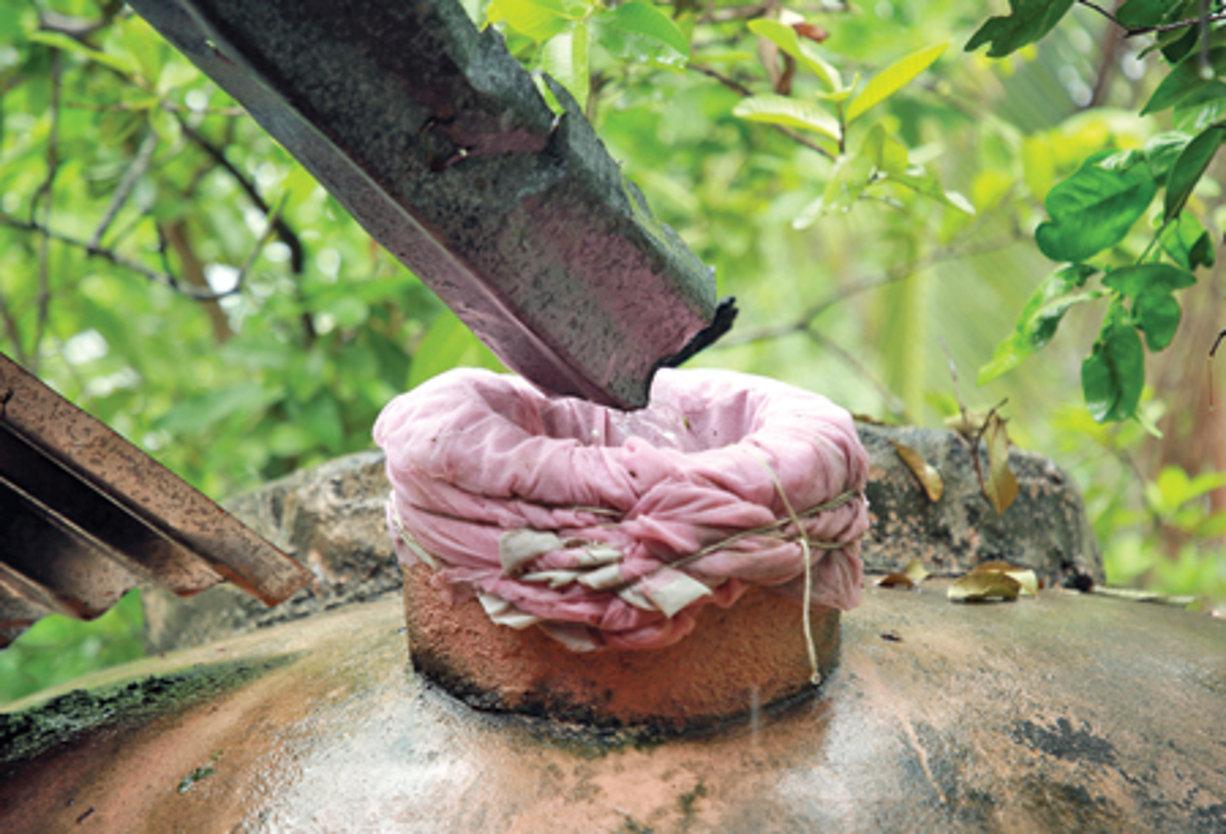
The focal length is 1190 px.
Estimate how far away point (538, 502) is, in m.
0.737
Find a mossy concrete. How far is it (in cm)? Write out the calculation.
Location: (897, 530)
Endpoints: (145, 595), (1077, 505)
Span in the image = √((1077 − 145)² + (595 − 505)²) = 936 px
Physical span ≈ 87.7 cm
Depth = focal length × physical span ÷ span in the image = 1190 × 87.7 ÷ 936 = 111.5 cm
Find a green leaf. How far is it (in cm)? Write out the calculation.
Location: (1093, 211)
Endpoints: (1042, 249), (1148, 173)
Span in the image = √((1148 − 1042)² + (249 − 173)²) = 130 px
Physical span ≈ 8.4 cm
Depth = focal length × physical span ÷ span in the image = 1190 × 8.4 ÷ 130 = 76.9 cm
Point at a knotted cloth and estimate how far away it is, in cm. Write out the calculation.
Location: (625, 500)
Endpoints: (390, 500), (865, 505)
Span in the image = √((865 − 390)² + (505 − 500)²) = 475 px
Physical span ≈ 29.6 cm
Depth = focal length × physical span ÷ span in the image = 1190 × 29.6 ÷ 475 = 74.2 cm
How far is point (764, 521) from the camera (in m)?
0.733
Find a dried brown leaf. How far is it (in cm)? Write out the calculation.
Location: (998, 467)
Endpoints: (995, 412), (1003, 513)
Span in the image = √((1003 − 995)² + (513 − 412)²) = 101 px
Physical span ≈ 9.3 cm
Depth = focal length × physical span ÷ span in the image = 1190 × 9.3 ÷ 101 = 109.6 cm
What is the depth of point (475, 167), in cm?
65.5
